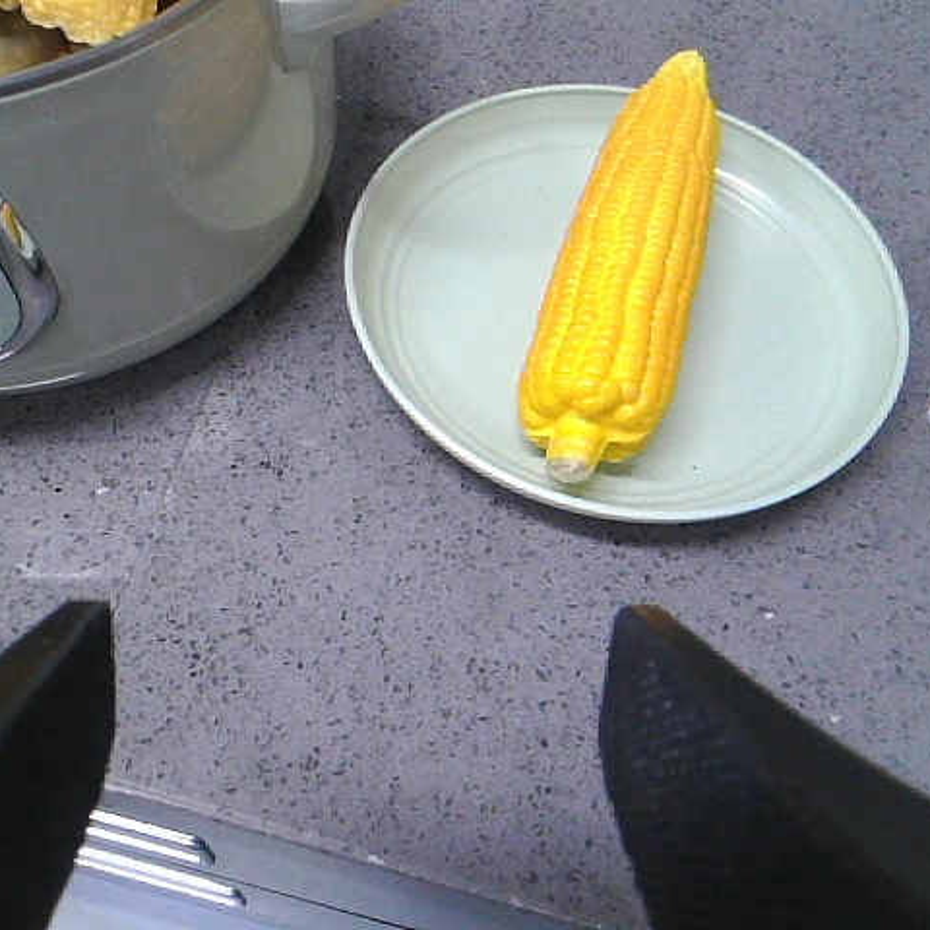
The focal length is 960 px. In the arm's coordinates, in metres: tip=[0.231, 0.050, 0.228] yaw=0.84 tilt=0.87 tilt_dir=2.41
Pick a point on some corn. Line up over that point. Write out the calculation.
Corn: at (597, 378)
Spot straight below the gripper: (352, 835)
Gap right in the image ≈ 0.072 m
Gap up in the image ≈ 0.126 m
Image right, in the arm's axes = (cos(yaw), sin(yaw)) = (cos(0.84), sin(0.84)) = (0.667, 0.745)
Image up, in the arm's axes = (-sin(yaw), cos(yaw)) = (-0.745, 0.667)
Move = gap right * image right + gap up * image up = 0.072 * (0.667, 0.745) + 0.126 * (-0.745, 0.667) = (-0.046, 0.138) m
Target = tip + move = (0.231, 0.050) + (-0.046, 0.138) = (0.185, 0.188) m
Distance to move = sqrt((-0.046)^2 + 0.138^2) = 0.145 m
Already lined up (within 0.02 m)? 0.145 >= 0.02, so no
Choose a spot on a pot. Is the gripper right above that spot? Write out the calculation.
Pot: at (33, 227)
Spot straight below the gripper: (352, 835)
Gap right in the image ≈ -0.090 m
Gap up in the image ≈ 0.141 m
Image right, in the arm's axes = (cos(yaw), sin(yaw)) = (cos(0.84), sin(0.84)) = (0.667, 0.745)
Image up, in the arm's axes = (-sin(yaw), cos(yaw)) = (-0.745, 0.667)
Move = gap right * image right + gap up * image up = -0.090 * (0.667, 0.745) + 0.141 * (-0.745, 0.667) = (-0.165, 0.027) m
Target = tip + move = (0.231, 0.050) + (-0.165, 0.027) = (0.066, 0.077) m
Distance to move = sqrt((-0.165)^2 + 0.027^2) = 0.167 m
Lined up (within 0.02 m)? 0.167 >= 0.02, so no
